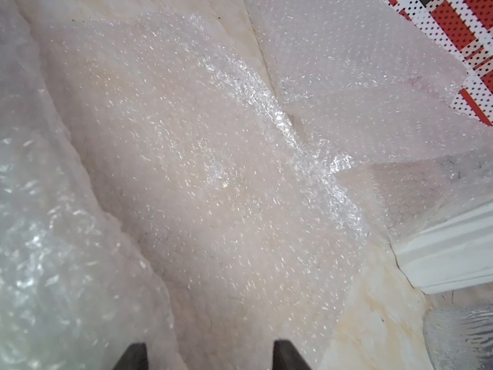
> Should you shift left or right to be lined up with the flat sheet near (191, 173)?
Left.
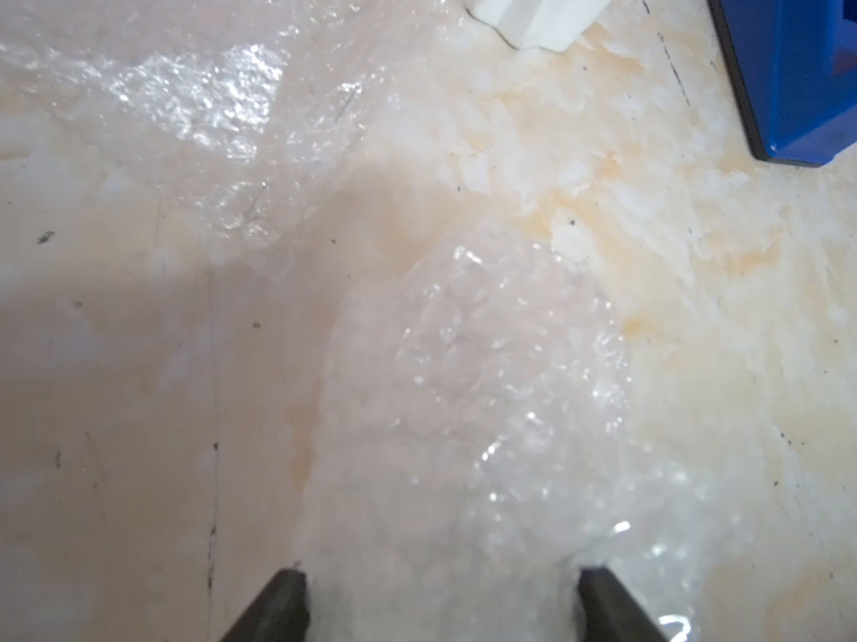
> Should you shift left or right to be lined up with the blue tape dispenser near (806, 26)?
Right.
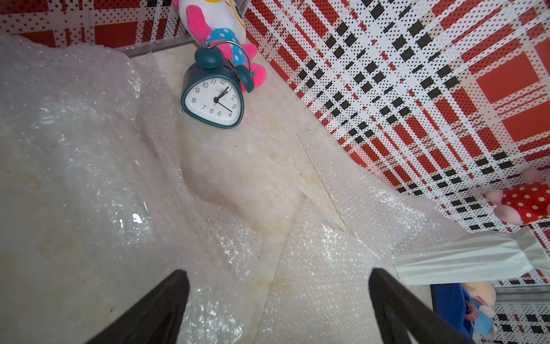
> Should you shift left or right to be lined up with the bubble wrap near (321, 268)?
Right.
